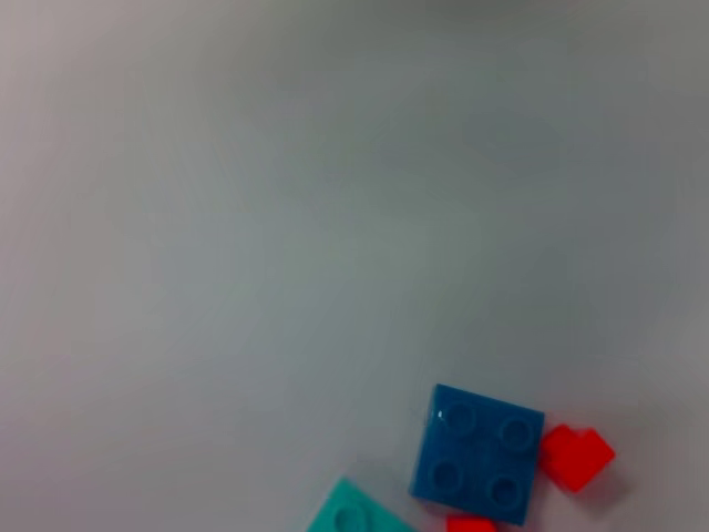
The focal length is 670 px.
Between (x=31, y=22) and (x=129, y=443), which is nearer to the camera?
(x=129, y=443)

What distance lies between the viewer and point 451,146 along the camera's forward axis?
8.62 inches

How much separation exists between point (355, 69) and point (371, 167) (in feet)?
0.116

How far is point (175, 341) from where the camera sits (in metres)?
0.201

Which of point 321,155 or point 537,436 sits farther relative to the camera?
point 321,155

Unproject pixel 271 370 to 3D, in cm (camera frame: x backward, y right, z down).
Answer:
(-19.9, -2.6, 3.0)

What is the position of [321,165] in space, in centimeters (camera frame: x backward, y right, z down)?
(-21.6, -1.3, -3.4)

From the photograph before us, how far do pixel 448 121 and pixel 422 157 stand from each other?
0.051 ft

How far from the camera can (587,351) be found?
20.2 cm

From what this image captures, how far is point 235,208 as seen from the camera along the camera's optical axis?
212 millimetres

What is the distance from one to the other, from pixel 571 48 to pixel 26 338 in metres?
0.197

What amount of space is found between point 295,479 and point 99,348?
7.0cm

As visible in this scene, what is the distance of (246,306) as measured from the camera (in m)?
0.204

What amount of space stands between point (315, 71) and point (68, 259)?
99 millimetres

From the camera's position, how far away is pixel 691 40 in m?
0.230

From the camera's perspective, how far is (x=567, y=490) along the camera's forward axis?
7.35 inches

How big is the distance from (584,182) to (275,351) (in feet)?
0.367

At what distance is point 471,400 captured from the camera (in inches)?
7.33

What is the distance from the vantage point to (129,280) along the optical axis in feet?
0.674

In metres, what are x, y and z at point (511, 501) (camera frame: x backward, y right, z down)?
(-0.179, 0.040, 0.061)
